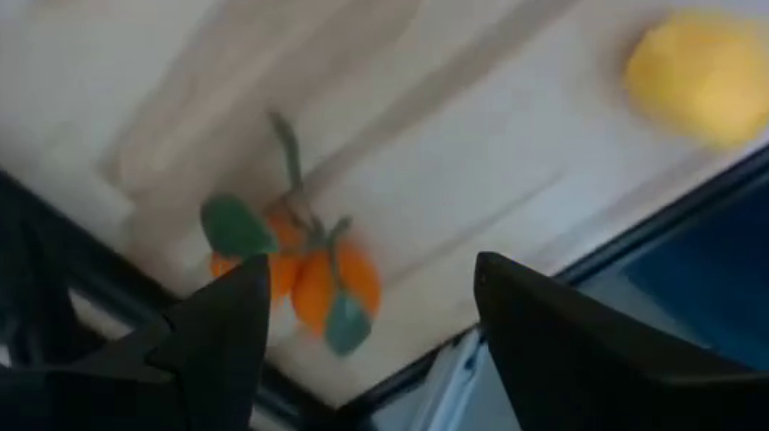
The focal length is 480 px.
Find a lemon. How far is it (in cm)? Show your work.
Pixel: (706, 70)
Edge pixels: (684, 132), (732, 17)
Size in pixels = √((732 - 684)² + (132 - 17)²) = 125 px
Real size ≈ 4.5 cm
Depth = focal length · real size / size in pixels = 480 · 4.5 / 125 = 17.3 cm
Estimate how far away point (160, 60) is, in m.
0.206
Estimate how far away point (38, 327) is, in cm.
19.9
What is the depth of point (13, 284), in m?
0.202
